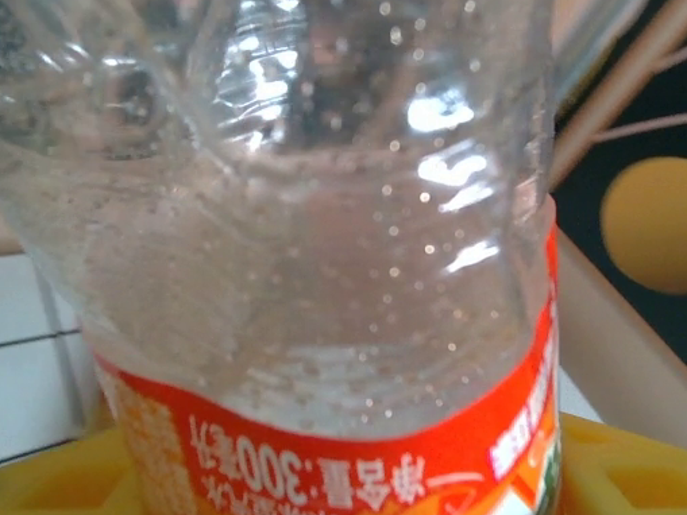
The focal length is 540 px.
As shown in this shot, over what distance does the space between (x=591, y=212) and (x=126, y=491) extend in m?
0.79

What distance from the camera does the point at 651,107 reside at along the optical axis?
67.1 centimetres

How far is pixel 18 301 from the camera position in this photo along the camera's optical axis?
1.616 ft

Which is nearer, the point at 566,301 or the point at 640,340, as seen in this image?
the point at 640,340

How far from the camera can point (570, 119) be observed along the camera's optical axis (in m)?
0.76

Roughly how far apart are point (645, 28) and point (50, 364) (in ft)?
2.55

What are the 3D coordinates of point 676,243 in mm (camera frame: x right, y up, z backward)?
(431, 18, -671)

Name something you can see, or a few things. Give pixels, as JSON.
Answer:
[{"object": "bottle", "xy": [282, 209]}]

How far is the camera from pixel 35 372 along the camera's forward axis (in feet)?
1.50

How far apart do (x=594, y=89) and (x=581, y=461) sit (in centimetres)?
77.3

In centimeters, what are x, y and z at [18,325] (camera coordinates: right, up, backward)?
(-28.7, -6.0, -47.9)

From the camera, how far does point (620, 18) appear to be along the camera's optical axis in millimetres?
683

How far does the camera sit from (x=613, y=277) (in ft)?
2.42

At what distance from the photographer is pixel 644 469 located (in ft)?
0.23

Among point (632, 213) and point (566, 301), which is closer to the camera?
point (632, 213)

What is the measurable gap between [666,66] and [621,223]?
20.9 centimetres

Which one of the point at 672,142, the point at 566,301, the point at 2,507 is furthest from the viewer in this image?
the point at 566,301

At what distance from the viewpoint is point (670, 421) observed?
0.70 meters
